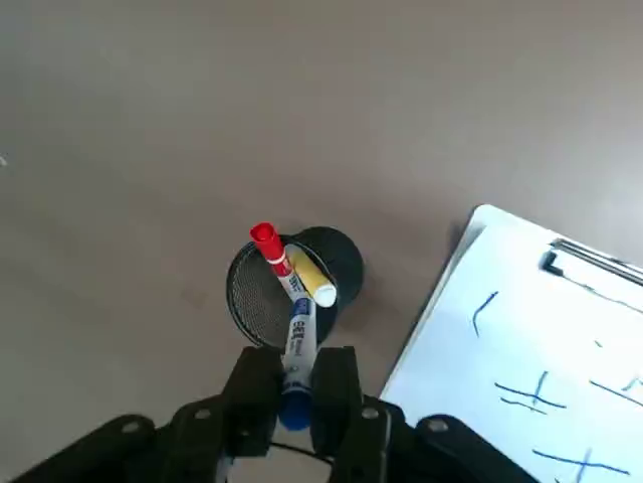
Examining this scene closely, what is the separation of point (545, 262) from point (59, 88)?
21.09 inches

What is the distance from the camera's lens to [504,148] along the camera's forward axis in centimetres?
31.0

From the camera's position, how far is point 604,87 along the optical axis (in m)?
0.284

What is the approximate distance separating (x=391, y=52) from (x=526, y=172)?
0.149 meters

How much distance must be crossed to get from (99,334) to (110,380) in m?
0.061

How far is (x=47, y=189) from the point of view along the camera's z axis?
471 millimetres

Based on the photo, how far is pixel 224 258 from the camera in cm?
40.7

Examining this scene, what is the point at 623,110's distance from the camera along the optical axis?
0.926 ft

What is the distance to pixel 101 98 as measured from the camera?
42.7 centimetres

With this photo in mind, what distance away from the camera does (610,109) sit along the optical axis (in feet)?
0.933

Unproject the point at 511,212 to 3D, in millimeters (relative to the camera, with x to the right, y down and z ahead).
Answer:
(152, -27, 315)

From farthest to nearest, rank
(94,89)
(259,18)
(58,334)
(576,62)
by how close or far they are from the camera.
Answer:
(58,334) > (94,89) > (259,18) > (576,62)

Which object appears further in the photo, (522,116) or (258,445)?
(522,116)

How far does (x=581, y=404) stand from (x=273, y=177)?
332mm

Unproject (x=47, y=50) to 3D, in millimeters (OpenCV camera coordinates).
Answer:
(-316, -223, 441)

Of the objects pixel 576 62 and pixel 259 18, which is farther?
pixel 259 18

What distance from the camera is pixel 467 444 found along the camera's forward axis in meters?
0.091

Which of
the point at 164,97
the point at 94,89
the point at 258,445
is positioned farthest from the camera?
the point at 94,89

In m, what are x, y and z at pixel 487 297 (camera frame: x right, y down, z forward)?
(0.138, 0.044, 0.328)

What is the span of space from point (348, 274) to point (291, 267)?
0.185ft

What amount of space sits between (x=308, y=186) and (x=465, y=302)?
0.573 feet

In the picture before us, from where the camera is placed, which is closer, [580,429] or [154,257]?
[580,429]

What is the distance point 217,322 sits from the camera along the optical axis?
1.382ft
